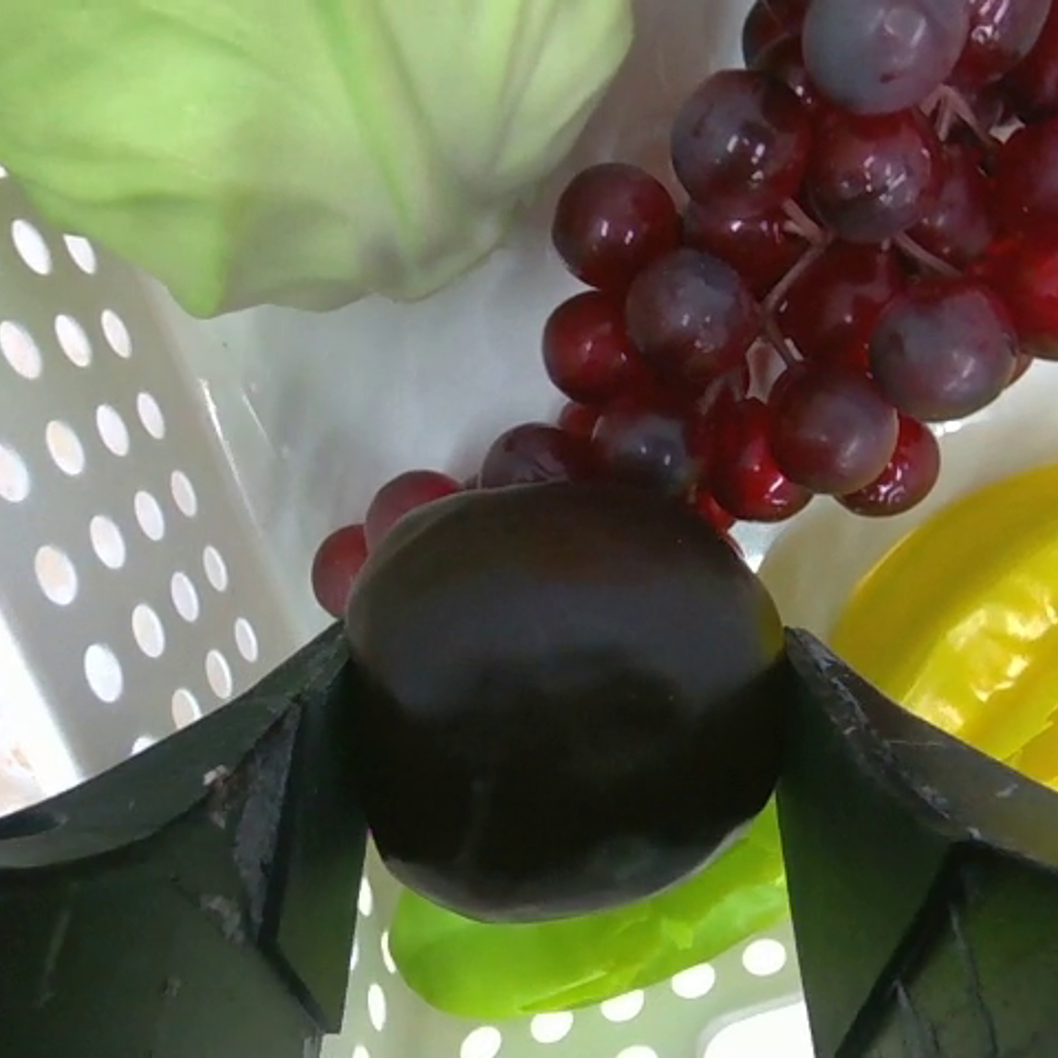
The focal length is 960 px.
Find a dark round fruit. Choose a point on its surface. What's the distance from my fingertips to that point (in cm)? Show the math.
Where the fingertips would meet: at (573, 653), depth ≈ 14.9 cm
Dark round fruit: at (567, 682), depth ≈ 11.0 cm
Forward = object depth - fingertip depth = 11.0 - 14.9 = -3.9 cm
Right of the fingertips ≈ -0.1 cm
Down from the fingertips ≈ -0.2 cm
Total distance = √(forward² + right² + down²) = √((-3.9)² + (-0.1)² + (-0.2)²) = 3.9 cm
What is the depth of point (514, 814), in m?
0.112
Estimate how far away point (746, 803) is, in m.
0.122
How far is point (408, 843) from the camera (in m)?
0.118
